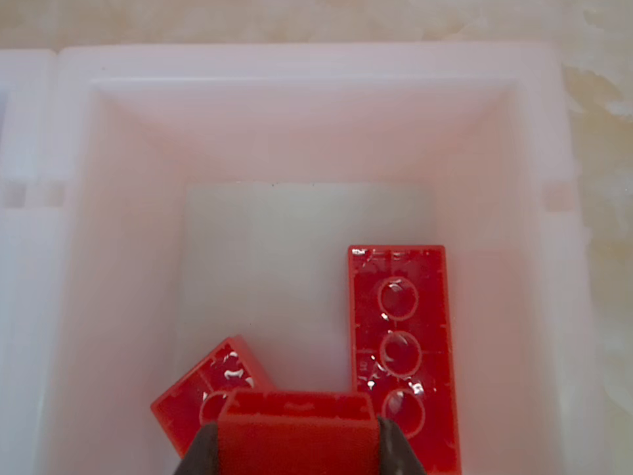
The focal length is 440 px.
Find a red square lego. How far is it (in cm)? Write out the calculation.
Location: (186, 407)
Edges: (163, 427), (256, 358)
Size in the image = √((256 - 163)² + (427 - 358)²) = 116 px
Physical size ≈ 3.4 cm
Depth = focal length · physical size / size in the image = 440 · 3.4 / 116 = 12.9 cm
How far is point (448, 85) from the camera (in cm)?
10.4
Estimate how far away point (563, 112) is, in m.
0.098
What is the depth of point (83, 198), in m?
0.101
